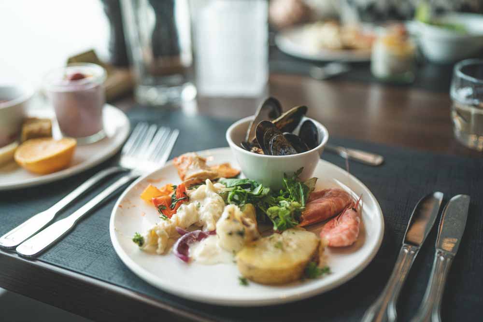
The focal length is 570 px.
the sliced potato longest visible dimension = 7.8 cm
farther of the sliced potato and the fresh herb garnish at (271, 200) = the fresh herb garnish
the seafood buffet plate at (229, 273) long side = 25.6 cm
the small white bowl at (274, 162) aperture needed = 9.5 cm
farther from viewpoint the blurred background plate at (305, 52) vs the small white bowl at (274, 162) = the blurred background plate
